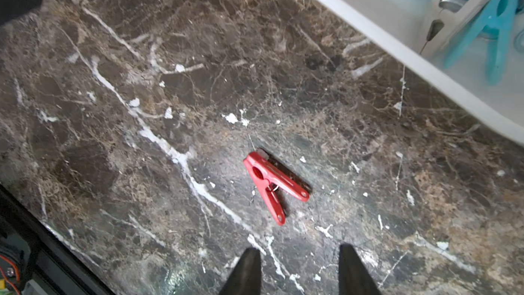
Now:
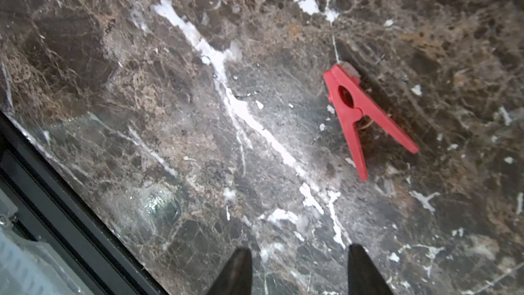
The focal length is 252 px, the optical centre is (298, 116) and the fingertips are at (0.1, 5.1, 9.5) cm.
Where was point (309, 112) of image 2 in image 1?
[243, 184]
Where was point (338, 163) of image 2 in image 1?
[268, 215]
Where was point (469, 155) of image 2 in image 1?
[343, 195]
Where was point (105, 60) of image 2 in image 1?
[110, 171]
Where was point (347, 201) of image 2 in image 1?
[279, 241]
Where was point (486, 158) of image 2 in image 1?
[352, 196]
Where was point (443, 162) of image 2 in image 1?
[329, 203]
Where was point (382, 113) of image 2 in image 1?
[285, 177]
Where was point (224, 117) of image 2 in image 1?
[191, 197]
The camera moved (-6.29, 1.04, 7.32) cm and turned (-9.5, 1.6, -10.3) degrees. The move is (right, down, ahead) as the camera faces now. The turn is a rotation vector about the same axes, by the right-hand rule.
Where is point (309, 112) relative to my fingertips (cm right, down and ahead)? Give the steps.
Match in image 1: (243, 184)
Lens distortion: small
Without the rotation = (243, 184) rotated by (9.5, -1.6, 10.3) degrees = (230, 130)
Disparity in x = 230 - 309 = -79 px
Pixels from centre = 230 - 298 = -68 px
Depth = (focal length · move right - pixels from centre · move ahead) / disparity = (252 · (-6.29) - (-68) · 7.32) / (-79) = (-1585.08 - (-497.76)) / (-79) = -1087.32 / (-79) = 13.8 cm
Right of the camera = (x - centre x) · depth / focal length = (309 - 298) · 13.8 / 252 = 0.6 cm
Down from the camera = (y - centre y) · depth / focal length = (112 - 116) · 13.8 / 252 = -0.2 cm
Offset = (right, down, depth) - fingertips = (0.6, -0.2, 13.8) - (0.1, 5.1, 9.5) = (0.5, -5.3, 4.3) cm
Between the fingers? no
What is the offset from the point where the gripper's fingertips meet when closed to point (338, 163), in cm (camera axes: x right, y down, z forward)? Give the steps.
Match in image 1: (268, 215)
Lens distortion: small
Without the rotation = (268, 215) rotated by (9.5, -1.6, 10.3) degrees = (250, 163)
Disparity in x = 250 - 338 = -88 px
Pixels from centre = 250 - 298 = -48 px
Depth = (focal length · move right - pixels from centre · move ahead) / disparity = (252 · (-6.29) - (-48) · 7.32) / (-88) = (-1585.08 - (-351.36)) / (-88) = -1233.72 / (-88) = 14.0 cm
Right of the camera ≈ 2.3 cm
Down from the camera ≈ 2.4 cm
Offset = (right, down, depth) - fingertips = (2.3, 2.4, 14.0) - (0.1, 5.1, 9.5) = (2.2, -2.7, 4.5) cm
Between the fingers? no
